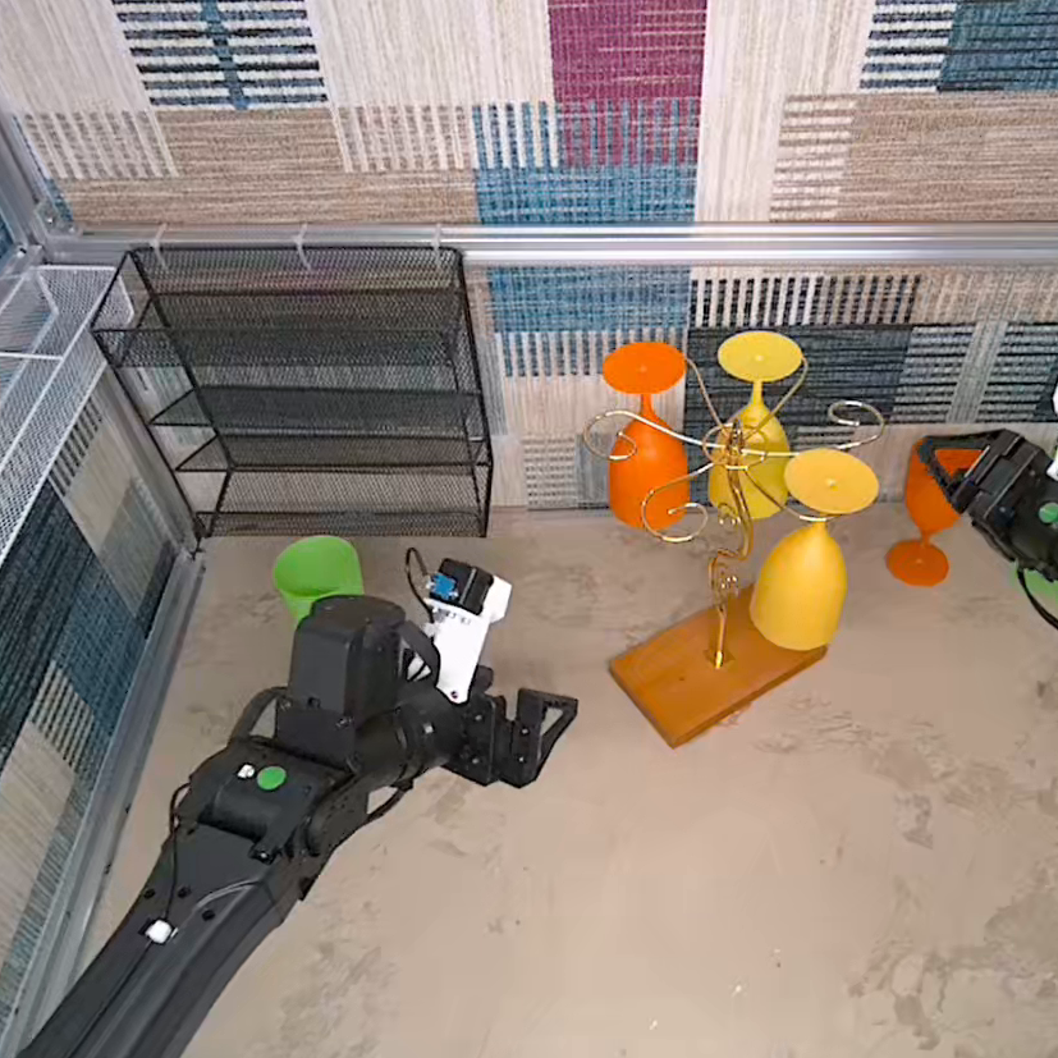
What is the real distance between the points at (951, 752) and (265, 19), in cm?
93.6
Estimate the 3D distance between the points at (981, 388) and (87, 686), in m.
1.071
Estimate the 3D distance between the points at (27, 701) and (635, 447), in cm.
63.2
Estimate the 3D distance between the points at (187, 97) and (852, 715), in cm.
87.3
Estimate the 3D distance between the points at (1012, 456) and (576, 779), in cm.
52.5
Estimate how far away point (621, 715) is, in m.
1.056
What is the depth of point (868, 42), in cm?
85.2
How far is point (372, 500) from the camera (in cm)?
124.9
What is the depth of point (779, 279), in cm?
104.1
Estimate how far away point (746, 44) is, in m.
0.847
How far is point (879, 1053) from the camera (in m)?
0.828
